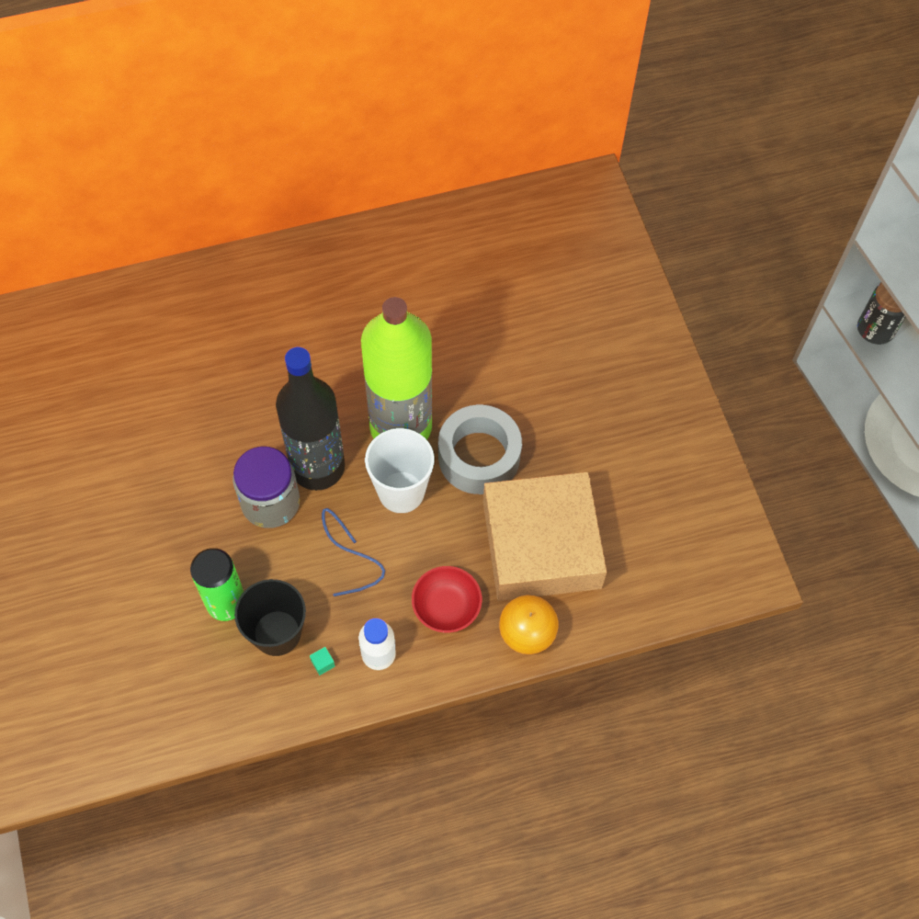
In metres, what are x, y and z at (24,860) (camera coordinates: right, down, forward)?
(-0.728, 0.671, 2.282)

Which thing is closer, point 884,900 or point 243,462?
point 243,462

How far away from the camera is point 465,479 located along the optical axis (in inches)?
72.44

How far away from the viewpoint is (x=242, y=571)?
5.979 ft

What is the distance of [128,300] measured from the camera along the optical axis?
78.76 inches

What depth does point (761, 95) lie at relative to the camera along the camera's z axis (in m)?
3.003

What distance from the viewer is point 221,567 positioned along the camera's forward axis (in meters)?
1.682

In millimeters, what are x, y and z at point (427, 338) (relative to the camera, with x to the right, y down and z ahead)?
(-40, -151, 1702)

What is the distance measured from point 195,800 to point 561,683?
2.188ft

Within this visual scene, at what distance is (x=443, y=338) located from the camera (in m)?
1.981

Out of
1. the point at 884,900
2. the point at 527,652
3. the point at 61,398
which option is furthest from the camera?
the point at 884,900

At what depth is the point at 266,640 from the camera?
1.778 metres

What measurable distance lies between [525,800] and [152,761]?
2.708ft

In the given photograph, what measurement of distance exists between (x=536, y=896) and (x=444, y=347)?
0.948m

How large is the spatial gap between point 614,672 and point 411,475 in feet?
2.441

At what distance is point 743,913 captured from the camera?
2.264 meters

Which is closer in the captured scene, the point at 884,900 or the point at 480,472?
the point at 480,472
